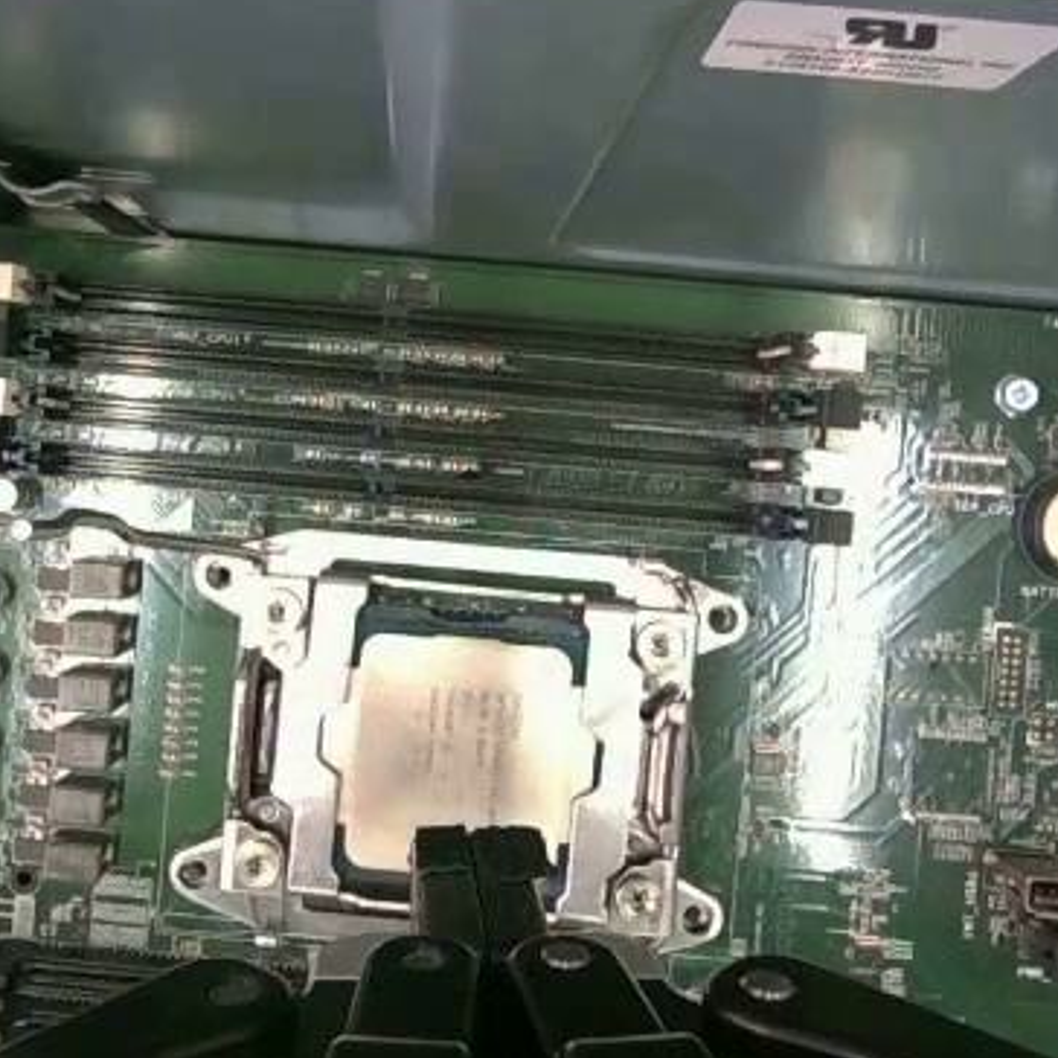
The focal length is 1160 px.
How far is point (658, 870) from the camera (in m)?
0.209
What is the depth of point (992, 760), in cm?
21.4
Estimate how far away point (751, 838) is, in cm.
21.4
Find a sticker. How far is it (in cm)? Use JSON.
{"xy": [792, 39], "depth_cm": 10.9}
